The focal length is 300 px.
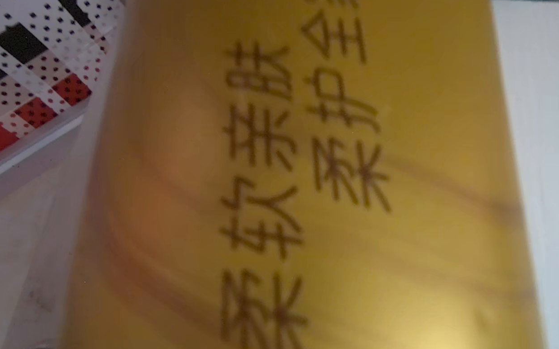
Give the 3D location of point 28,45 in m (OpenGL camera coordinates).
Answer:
(-0.169, 0.082, -0.225)

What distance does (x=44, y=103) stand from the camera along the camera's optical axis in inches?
9.98

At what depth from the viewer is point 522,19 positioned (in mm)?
139

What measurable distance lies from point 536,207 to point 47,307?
0.632 ft

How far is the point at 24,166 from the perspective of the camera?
0.241 metres

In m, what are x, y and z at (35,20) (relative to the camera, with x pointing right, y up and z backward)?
(-0.159, 0.094, -0.219)

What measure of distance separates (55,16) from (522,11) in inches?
11.10

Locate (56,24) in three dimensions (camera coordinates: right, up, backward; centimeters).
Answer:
(-15.2, 9.6, -22.7)

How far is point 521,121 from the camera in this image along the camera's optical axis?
123 mm

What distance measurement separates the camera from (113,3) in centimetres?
23.7

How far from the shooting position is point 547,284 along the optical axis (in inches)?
3.99

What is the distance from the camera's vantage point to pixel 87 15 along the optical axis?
23.3 cm

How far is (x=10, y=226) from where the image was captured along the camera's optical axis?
0.210m

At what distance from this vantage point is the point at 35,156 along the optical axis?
9.66 inches
